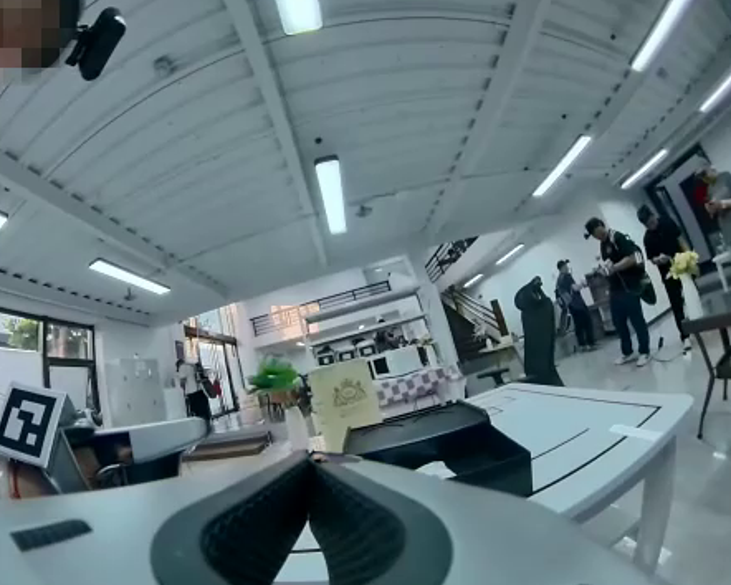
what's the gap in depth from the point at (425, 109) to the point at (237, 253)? That's about 1.18 meters.
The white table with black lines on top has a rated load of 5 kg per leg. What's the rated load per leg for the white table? The white table is rated for 5 kg per leg.
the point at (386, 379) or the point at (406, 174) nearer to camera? The point at (386, 379) sits closer.
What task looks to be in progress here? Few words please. No clear task, gripper holding nothing obvious
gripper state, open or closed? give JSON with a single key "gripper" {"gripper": "closed"}
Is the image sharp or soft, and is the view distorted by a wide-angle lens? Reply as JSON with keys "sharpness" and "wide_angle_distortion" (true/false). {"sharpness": "soft", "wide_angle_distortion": true}
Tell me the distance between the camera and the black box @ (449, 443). Somewhere near 0.36 meters.
